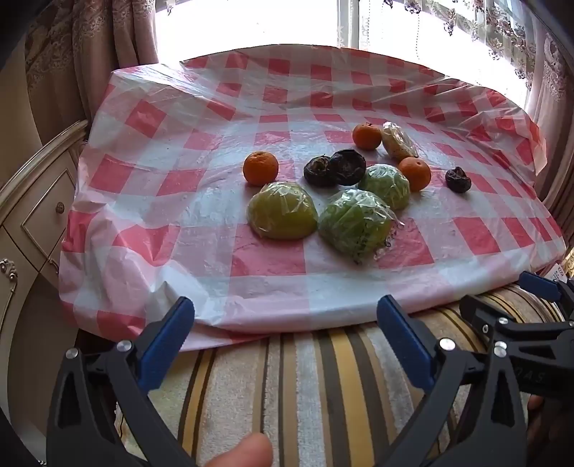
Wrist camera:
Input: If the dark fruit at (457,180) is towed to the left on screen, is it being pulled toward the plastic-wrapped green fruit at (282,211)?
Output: yes
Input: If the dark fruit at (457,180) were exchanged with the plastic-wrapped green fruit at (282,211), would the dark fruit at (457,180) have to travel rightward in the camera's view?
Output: no
